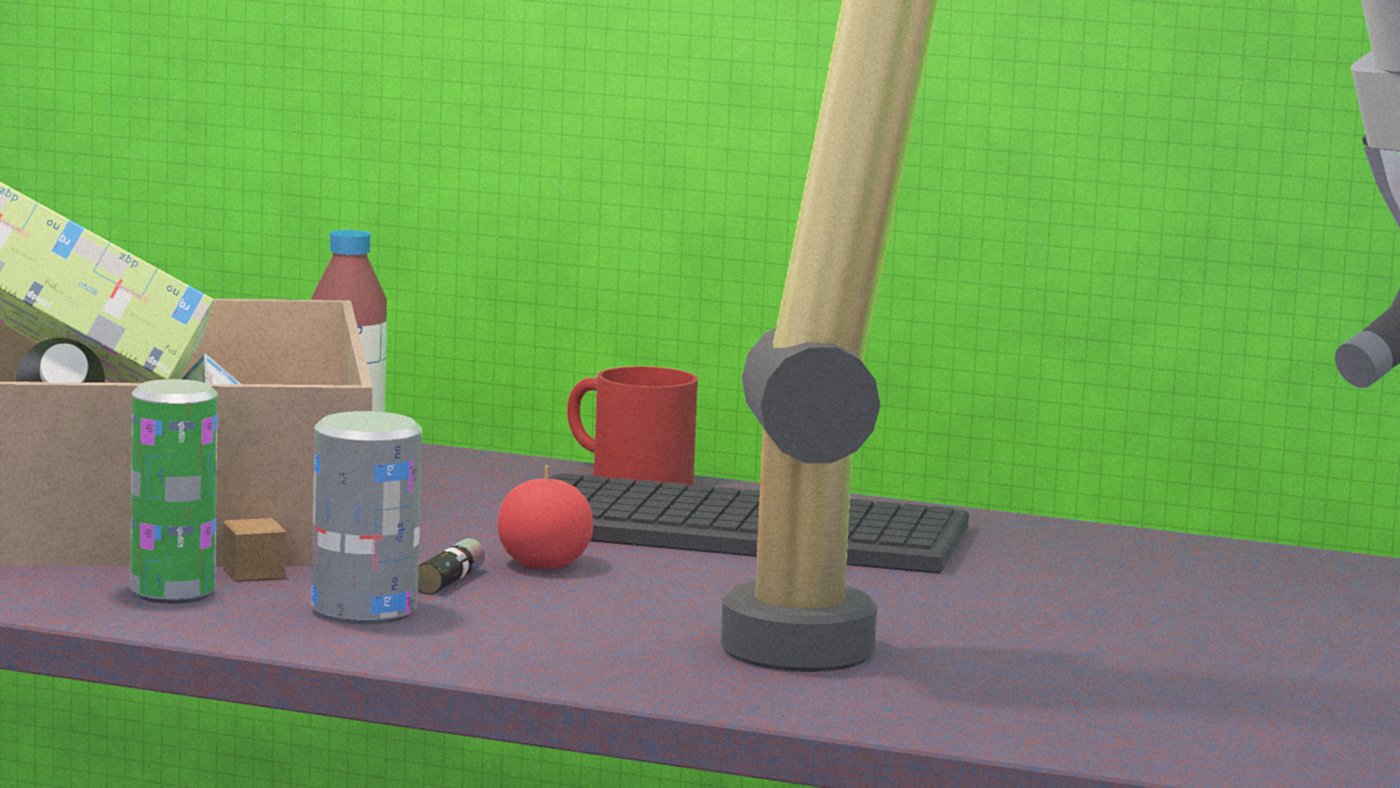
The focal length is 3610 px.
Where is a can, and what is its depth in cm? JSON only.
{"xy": [173, 491], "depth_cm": 224.0}
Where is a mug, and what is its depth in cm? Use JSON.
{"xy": [640, 423], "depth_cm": 257.9}
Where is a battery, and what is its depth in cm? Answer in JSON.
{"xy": [450, 566], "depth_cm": 231.2}
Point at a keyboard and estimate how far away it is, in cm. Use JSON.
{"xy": [737, 522], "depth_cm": 245.2}
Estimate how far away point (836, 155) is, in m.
2.126
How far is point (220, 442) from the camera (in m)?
2.334
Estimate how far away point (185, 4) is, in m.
2.946
